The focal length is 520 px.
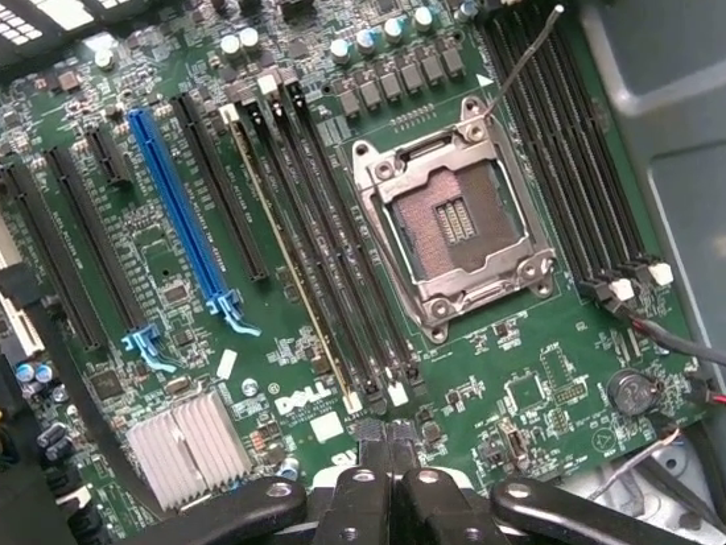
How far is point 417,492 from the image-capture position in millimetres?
104

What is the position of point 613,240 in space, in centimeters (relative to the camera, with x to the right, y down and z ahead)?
(12.0, -1.5, 25.0)

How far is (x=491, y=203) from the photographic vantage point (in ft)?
0.812

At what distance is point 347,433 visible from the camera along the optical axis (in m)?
0.253

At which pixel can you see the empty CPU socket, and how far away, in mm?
(454,218), 247 mm

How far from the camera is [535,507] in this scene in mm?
95

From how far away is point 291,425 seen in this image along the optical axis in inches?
9.88

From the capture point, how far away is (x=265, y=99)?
0.235m

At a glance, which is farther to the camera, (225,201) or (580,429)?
(580,429)

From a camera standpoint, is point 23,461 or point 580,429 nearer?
point 23,461

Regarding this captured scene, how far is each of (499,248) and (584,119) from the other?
0.073m

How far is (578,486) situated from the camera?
0.273 metres

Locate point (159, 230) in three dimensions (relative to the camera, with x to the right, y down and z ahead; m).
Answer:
(-0.095, -0.020, 0.241)

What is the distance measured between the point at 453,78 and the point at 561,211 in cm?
8.2

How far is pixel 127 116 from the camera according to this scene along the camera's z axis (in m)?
0.227

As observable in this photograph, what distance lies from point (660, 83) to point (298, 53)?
6.27 inches

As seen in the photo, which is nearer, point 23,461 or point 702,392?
point 23,461

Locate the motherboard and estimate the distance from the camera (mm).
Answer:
(557,368), 259 mm

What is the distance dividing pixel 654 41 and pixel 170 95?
8.35 inches
